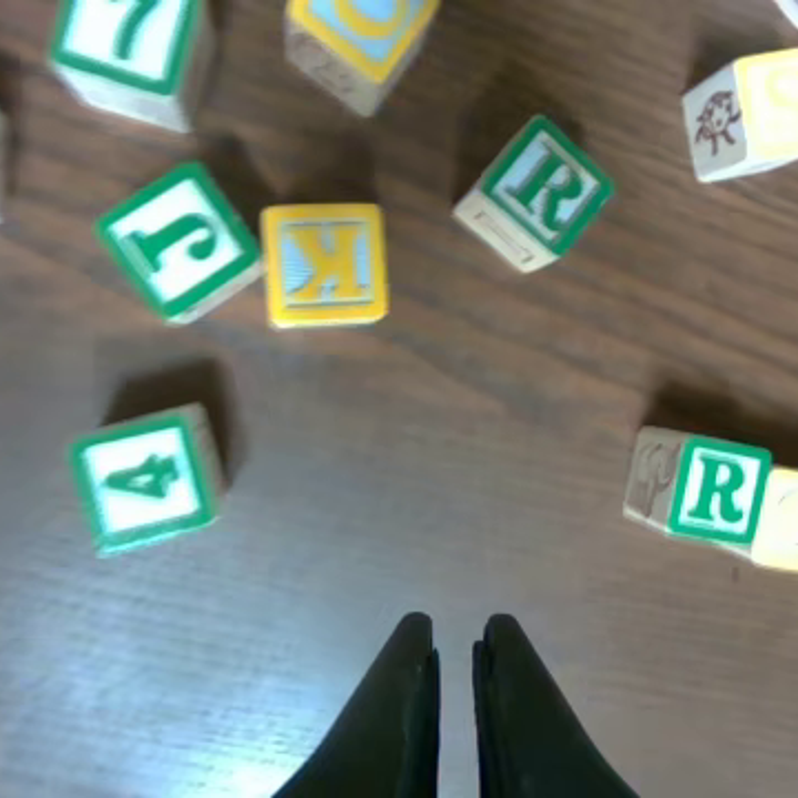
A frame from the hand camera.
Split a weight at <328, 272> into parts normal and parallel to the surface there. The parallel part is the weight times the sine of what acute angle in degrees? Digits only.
1
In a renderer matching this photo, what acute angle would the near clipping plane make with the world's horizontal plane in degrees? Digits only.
9
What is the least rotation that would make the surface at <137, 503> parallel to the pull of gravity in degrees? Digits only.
89
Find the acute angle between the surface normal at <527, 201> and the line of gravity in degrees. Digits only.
1
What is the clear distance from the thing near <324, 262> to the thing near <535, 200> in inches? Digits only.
1
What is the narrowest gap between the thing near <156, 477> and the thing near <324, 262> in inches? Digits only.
1
